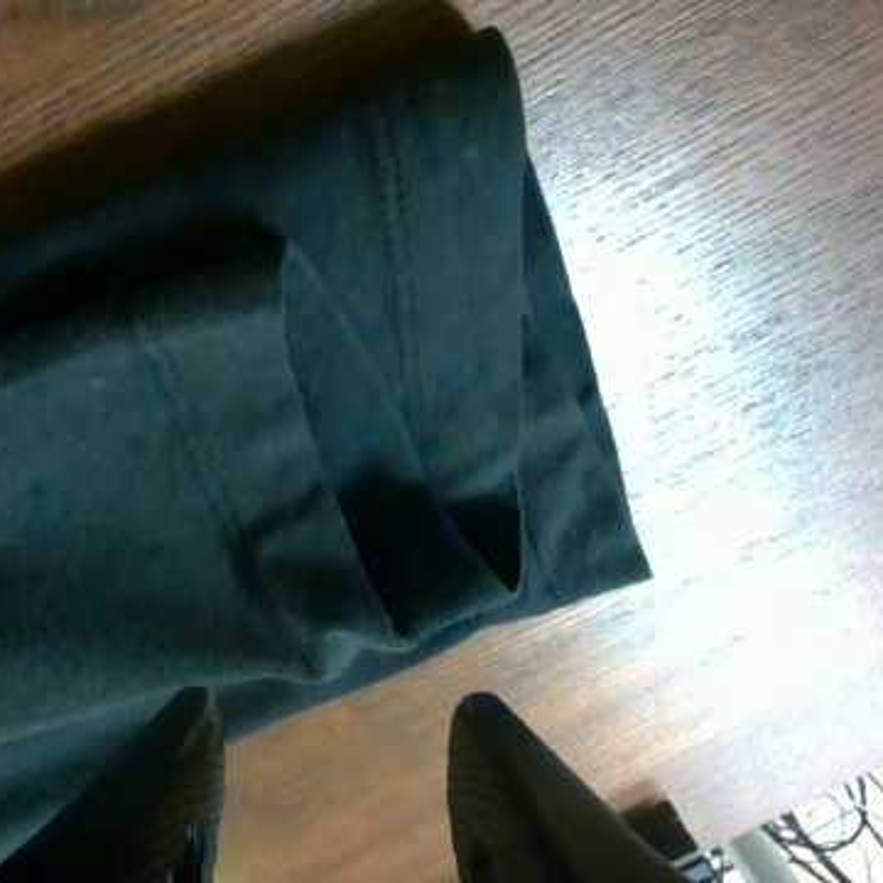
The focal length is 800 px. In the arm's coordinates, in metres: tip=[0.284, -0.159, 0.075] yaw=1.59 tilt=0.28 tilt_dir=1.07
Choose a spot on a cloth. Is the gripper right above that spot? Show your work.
Cloth: pixel (202, 454)
Spot straight below the gripper: (244, 423)
Offset right in the image ≈ -0.009 m
Offset up in the image ≈ -0.007 m
Image right, in the arm's axes = (cos(yaw), sin(yaw)) = (cos(1.59), sin(1.59)) = (-0.019, 1.000)
Image up, in the arm's axes = (-sin(yaw), cos(yaw)) = (-1.000, -0.019)
Move = offset right · image right + offset up · image up = -0.009 · (-0.019, 1.000) + (-0.007) · (-1.000, -0.019) = (0.007, -0.009) m
Target = tip + move = (0.284, -0.159) + (0.007, -0.009) = (0.291, -0.168) m
Length of the move = √(0.007² + (-0.009)²) = 0.011 m
Lined up (within 0.02 m)? 0.011 < 0.02, so yes
